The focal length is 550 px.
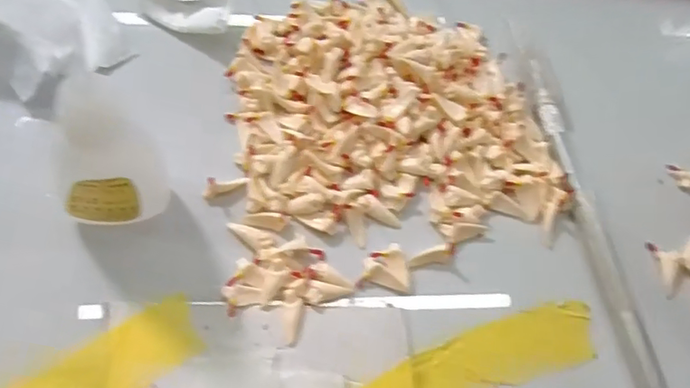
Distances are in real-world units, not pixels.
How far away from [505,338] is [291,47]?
0.424 ft

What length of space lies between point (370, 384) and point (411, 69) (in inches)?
4.54

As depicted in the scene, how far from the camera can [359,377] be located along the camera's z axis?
0.174 m

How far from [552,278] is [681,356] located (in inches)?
1.83

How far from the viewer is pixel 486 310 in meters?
0.197

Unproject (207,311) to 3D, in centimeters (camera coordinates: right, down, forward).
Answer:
(-4.4, 3.7, 17.1)

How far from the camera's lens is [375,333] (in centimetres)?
18.3

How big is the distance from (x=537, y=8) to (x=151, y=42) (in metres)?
0.168

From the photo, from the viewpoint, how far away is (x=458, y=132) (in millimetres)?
215

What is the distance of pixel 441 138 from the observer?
0.701 ft

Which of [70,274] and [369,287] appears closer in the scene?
[70,274]

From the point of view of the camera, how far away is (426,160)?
0.206 metres

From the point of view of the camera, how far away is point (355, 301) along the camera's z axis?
0.187 metres

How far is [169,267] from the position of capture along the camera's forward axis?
0.575 ft

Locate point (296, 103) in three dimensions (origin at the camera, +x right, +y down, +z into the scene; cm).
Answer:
(-1.9, -3.4, 20.5)

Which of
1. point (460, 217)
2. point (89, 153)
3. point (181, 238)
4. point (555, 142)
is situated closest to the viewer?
point (89, 153)

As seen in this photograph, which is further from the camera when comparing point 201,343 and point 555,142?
point 555,142

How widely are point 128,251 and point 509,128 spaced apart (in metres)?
0.148

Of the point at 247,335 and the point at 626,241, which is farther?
the point at 626,241

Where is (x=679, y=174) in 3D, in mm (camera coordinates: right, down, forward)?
(126, -8, 237)

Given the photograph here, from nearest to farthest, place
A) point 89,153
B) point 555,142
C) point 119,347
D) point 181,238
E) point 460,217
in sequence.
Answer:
point 89,153
point 119,347
point 181,238
point 460,217
point 555,142

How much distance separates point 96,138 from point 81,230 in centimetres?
5.4

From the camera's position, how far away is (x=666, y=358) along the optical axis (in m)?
0.205
